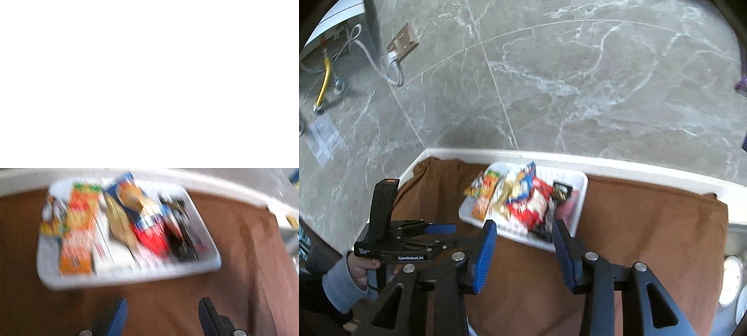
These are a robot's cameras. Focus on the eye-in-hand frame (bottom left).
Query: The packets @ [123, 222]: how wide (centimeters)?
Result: Probably around 3.0 centimeters.
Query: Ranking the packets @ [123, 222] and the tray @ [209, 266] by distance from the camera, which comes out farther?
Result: The tray sits farther back.
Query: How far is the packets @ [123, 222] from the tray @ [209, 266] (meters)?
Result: They're about 0.161 meters apart.
